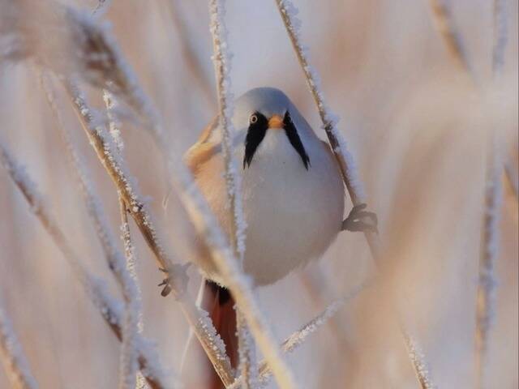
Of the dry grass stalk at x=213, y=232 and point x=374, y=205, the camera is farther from point x=374, y=205.
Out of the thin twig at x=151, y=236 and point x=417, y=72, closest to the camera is the thin twig at x=151, y=236.
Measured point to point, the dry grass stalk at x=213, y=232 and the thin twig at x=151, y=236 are 102 mm apart.
